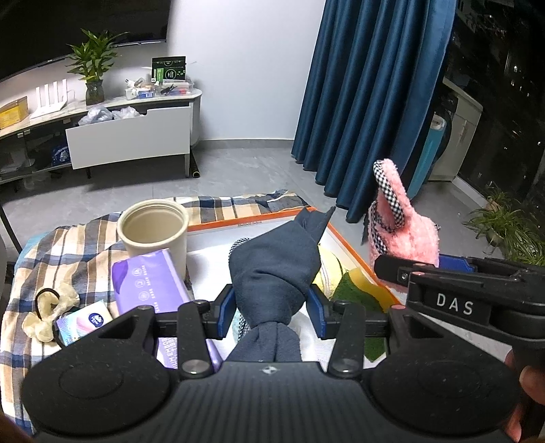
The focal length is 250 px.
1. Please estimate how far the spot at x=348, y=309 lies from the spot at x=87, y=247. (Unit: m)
0.43
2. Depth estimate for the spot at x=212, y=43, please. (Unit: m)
1.17
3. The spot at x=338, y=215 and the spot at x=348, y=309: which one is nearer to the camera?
spot at x=348, y=309
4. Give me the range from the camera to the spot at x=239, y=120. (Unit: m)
1.60
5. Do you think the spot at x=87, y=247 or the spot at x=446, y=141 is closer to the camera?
spot at x=87, y=247
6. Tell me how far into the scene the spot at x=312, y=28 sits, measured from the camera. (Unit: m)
1.26
